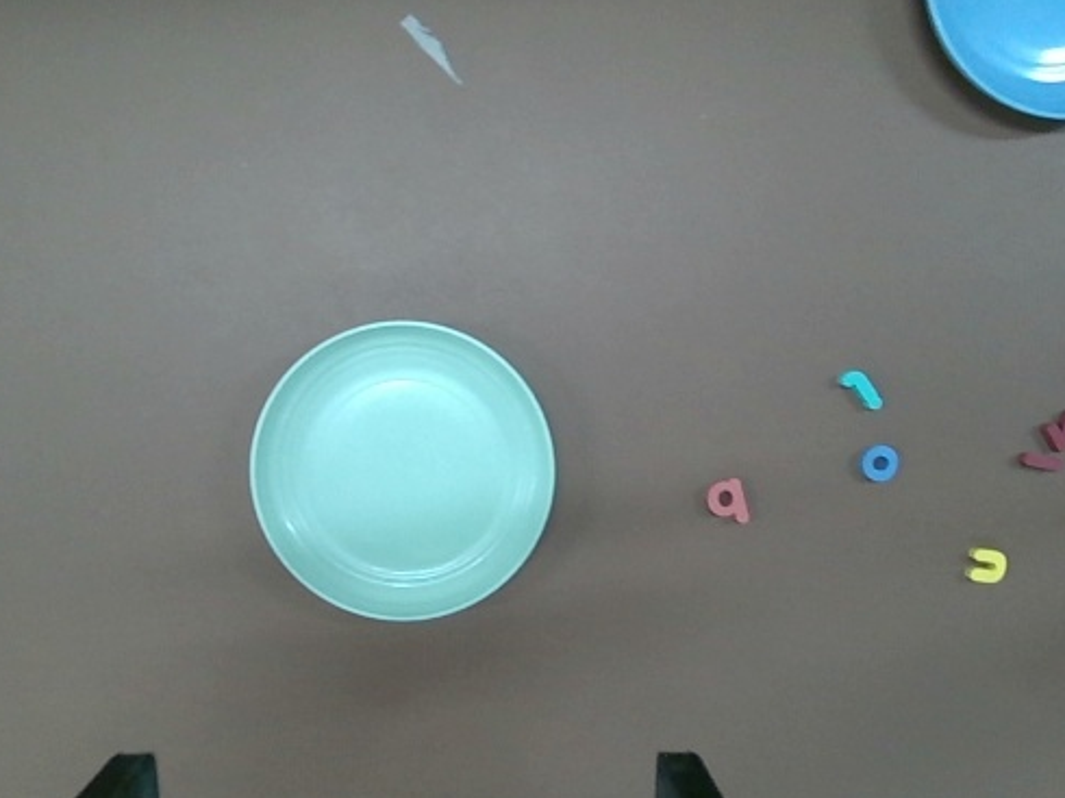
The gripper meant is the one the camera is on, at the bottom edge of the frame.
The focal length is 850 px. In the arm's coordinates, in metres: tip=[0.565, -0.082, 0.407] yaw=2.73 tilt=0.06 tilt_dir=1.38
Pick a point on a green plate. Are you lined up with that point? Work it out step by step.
Green plate: at (401, 464)
Where the gripper would land: (439, 455)
Error right in the image ≈ -0.026 m
Error up in the image ≈ -0.005 m
Image right, in the arm's axes = (cos(yaw), sin(yaw)) = (cos(2.73), sin(2.73)) = (-0.916, 0.400)
Image up, in the arm's axes = (-sin(yaw), cos(yaw)) = (-0.400, -0.916)
Move = error right × image right + error up × image up = -0.026 × (-0.916, 0.400) + (-0.005) × (-0.400, -0.916) = (0.026, -0.006) m
Target = tip + move = (0.565, -0.082) + (0.026, -0.006) = (0.591, -0.088) m
Distance to move = √(0.026² + (-0.006)²) = 0.027 m
Lined up (within 0.02 m)? 0.027 ≥ 0.02, so no
